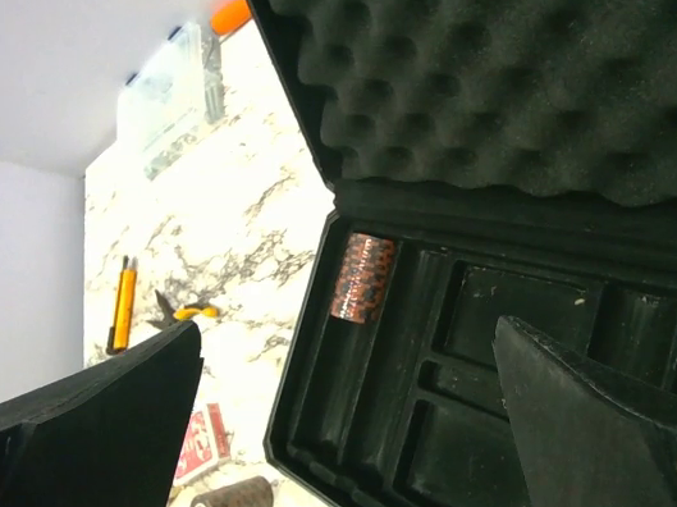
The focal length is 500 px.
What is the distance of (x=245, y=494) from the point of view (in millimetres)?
470

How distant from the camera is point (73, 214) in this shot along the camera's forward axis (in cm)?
94.0

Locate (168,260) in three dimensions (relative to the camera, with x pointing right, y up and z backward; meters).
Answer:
(-0.226, -0.010, -0.682)

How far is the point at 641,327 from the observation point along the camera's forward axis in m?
0.28

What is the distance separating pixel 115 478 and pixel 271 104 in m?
0.52

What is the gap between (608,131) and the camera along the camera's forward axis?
0.793ft

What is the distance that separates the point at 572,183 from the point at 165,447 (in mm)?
241

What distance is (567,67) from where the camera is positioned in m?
0.24

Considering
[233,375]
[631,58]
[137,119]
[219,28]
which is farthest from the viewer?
[137,119]

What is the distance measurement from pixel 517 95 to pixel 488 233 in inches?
3.40

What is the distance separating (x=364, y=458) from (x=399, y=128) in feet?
0.81

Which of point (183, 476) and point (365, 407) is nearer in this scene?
point (365, 407)

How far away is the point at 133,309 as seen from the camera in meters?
0.73

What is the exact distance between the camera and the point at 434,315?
353mm

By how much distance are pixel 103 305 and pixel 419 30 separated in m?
0.70

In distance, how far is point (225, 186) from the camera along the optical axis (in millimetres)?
610

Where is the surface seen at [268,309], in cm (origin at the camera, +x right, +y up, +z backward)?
(-7.3, -5.8, -52.8)

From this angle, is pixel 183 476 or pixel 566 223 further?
pixel 183 476

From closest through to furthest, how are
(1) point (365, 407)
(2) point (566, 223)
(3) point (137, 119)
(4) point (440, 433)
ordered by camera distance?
(2) point (566, 223)
(4) point (440, 433)
(1) point (365, 407)
(3) point (137, 119)

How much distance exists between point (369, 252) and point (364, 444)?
0.488 feet

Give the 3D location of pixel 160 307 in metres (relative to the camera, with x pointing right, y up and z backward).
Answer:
(-0.229, -0.071, -0.660)

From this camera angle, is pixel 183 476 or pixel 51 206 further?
pixel 51 206

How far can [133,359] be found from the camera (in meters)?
0.11
